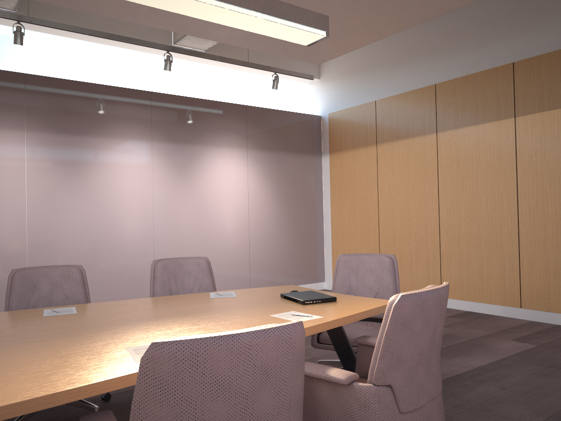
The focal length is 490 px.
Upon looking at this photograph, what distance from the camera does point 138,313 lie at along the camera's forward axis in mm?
2633

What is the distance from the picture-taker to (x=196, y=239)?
23.1ft

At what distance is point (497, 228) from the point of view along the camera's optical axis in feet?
19.5

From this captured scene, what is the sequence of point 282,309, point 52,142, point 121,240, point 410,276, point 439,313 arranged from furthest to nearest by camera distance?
point 410,276
point 121,240
point 52,142
point 282,309
point 439,313

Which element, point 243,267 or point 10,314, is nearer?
point 10,314

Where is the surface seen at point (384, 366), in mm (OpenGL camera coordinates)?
(401, -599, -1866)

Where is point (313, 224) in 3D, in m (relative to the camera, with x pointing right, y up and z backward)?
(0.57, -0.24, -8.37)

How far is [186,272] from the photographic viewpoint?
3875 mm

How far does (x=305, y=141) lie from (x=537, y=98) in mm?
3728

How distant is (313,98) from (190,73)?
7.69 ft

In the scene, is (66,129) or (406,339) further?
(66,129)

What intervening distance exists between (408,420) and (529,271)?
4.43 metres

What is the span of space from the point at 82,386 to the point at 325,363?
2564mm

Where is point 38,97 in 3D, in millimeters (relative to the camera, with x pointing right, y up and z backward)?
(-2910, 1351, -5832)

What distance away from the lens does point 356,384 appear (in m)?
1.90

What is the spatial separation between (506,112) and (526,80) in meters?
0.42

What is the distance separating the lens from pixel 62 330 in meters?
2.26

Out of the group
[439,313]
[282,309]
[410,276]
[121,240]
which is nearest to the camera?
[439,313]

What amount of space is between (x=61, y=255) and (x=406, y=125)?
4.96 metres

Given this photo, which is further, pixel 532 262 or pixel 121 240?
pixel 121 240

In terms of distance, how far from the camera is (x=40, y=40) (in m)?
6.17

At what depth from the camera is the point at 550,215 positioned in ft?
17.9

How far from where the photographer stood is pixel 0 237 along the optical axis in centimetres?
556
